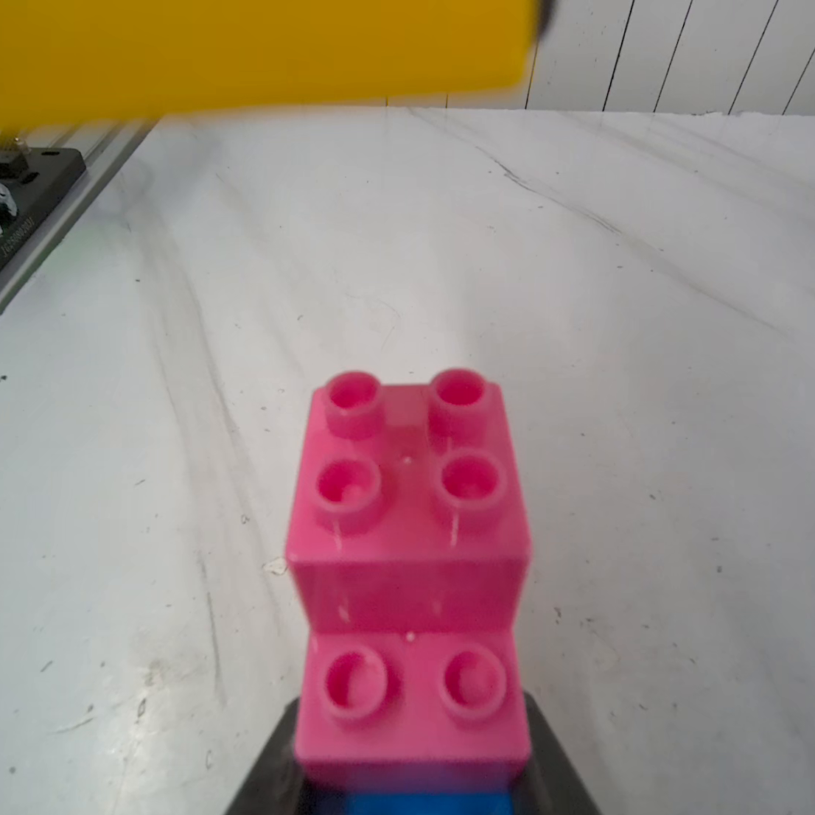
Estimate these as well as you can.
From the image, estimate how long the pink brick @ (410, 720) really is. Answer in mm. approx. 33 millimetres
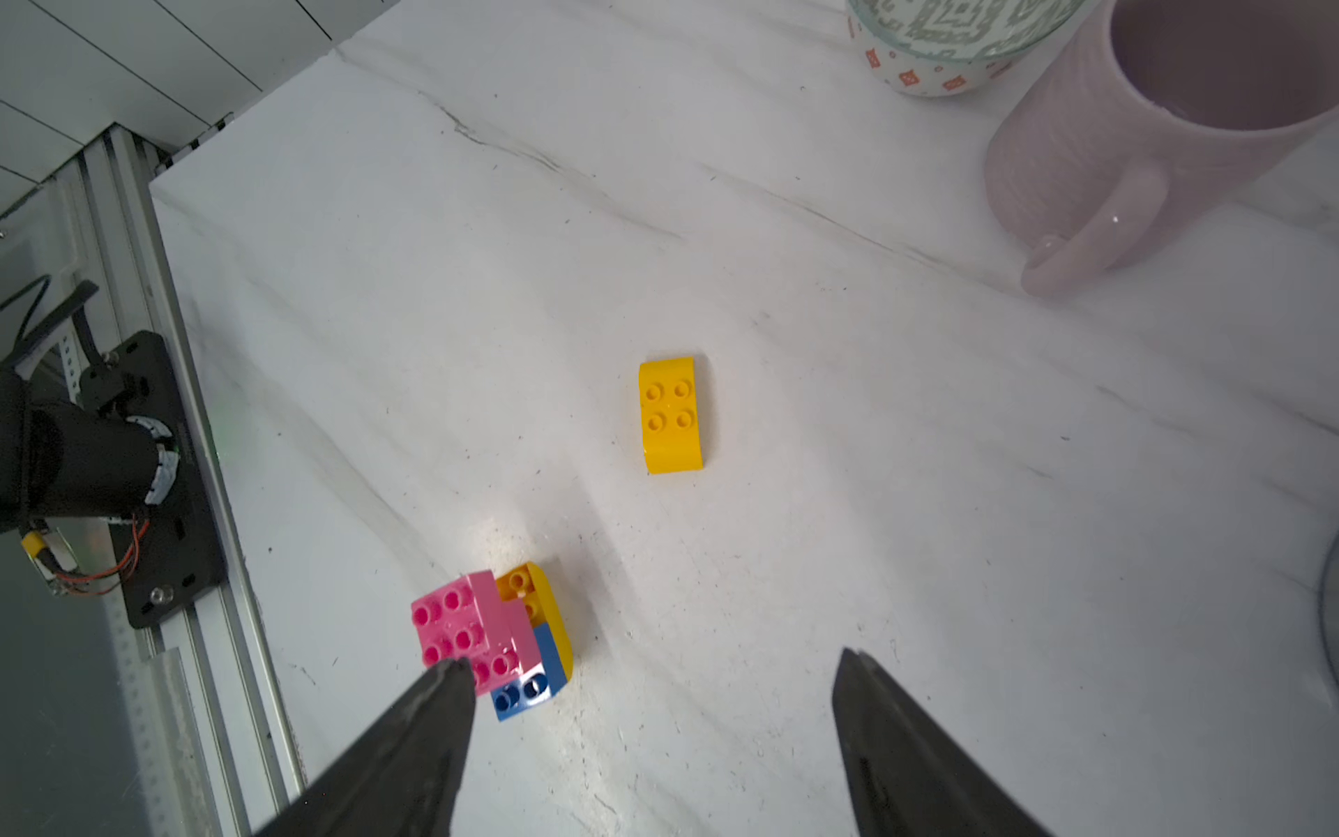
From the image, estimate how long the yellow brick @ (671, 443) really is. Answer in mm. approx. 59 millimetres
